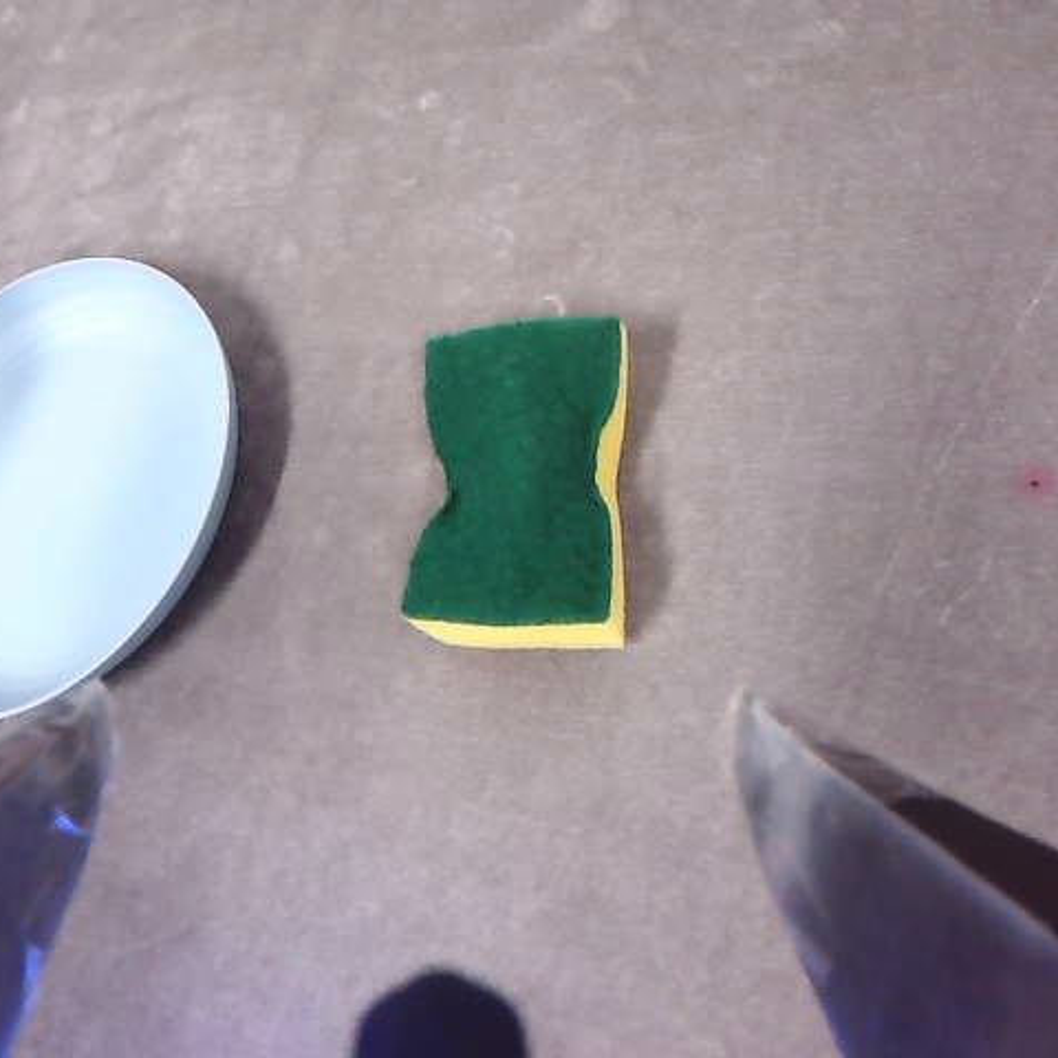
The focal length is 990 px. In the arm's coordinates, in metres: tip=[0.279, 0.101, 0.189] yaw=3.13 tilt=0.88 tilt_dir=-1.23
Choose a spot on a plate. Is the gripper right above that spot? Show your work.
Plate: at (36, 486)
Where the gripper would land: (661, 865)
Error right in the picture ≈ -0.248 m
Error up in the picture ≈ 0.161 m
Picture right, in the arm's axes = (cos(yaw), sin(yaw)) = (cos(3.13), sin(3.13)) = (-1.000, 0.012)
Picture up, in the arm's axes = (-sin(yaw), cos(yaw)) = (-0.012, -1.000)
Move = error right × picture right + error up × picture up = -0.248 × (-1.000, 0.012) + 0.161 × (-0.012, -1.000) = (0.246, -0.164) m
Goal = tip + move = (0.279, 0.101) + (0.246, -0.164) = (0.525, -0.063) m
Distance to move = √(0.246² + (-0.164)²) = 0.296 m
Lined up (within 0.02 m)? 0.296 ≥ 0.02, so no
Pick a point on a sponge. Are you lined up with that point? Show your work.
Sponge: at (519, 481)
Where the gripper would land: (661, 865)
Error right in the picture ≈ -0.025 m
Error up in the picture ≈ 0.107 m
Picture right, in the arm's axes = (cos(yaw), sin(yaw)) = (cos(3.13), sin(3.13)) = (-1.000, 0.012)
Picture up, in the arm's axes = (-sin(yaw), cos(yaw)) = (-0.012, -1.000)
Move = error right × picture right + error up × picture up = -0.025 × (-1.000, 0.012) + 0.107 × (-0.012, -1.000) = (0.024, -0.107) m
Goal = tip + move = (0.279, 0.101) + (0.024, -0.107) = (0.303, -0.006) m
Distance to move = √(0.024² + (-0.107)²) = 0.110 m
Lined up (within 0.02 m)? 0.110 ≥ 0.02, so no
